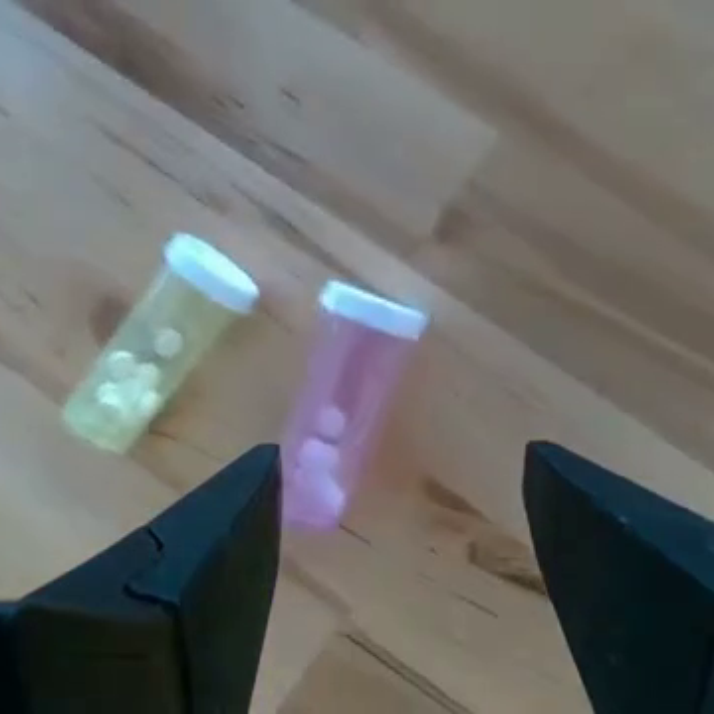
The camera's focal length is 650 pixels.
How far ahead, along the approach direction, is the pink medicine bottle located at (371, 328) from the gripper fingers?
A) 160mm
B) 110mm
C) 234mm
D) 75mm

D) 75mm

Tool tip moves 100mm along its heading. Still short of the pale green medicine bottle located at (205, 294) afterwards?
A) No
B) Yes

A) No

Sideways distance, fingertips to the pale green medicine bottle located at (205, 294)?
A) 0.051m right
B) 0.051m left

B) 0.051m left

